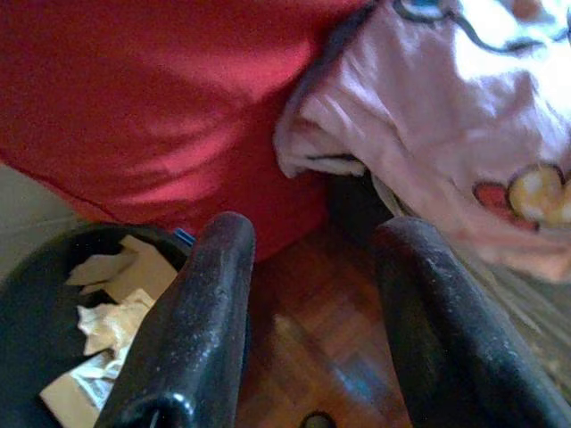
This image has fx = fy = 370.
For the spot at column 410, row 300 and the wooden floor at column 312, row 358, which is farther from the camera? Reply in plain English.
The wooden floor at column 312, row 358, by depth.
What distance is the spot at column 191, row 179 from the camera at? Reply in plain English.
It's 14.8 in away.
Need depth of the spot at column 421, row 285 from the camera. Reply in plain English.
I'd estimate 2.7 in.
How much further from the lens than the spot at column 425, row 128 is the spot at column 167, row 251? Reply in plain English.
About 4.9 in further away.
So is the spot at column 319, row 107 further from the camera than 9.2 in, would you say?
Yes.
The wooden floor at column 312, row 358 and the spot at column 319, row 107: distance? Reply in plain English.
roughly 18.6 in
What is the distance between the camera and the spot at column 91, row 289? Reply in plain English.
Roughly 20.4 in from the viewpoint.
